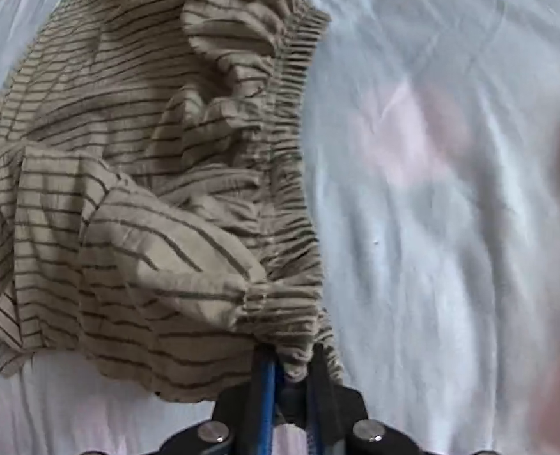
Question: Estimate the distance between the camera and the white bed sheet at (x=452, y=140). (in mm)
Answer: The white bed sheet at (x=452, y=140) sits about 195 millimetres away.

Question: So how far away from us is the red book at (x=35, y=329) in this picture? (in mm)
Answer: I can't see the red book here.

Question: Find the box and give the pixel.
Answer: I can't see the box here.

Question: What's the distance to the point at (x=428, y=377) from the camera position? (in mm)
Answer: That's 165 millimetres.

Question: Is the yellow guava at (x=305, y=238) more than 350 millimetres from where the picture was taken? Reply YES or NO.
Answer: I'd need a view that shows the yellow guava, and this one doesn't.

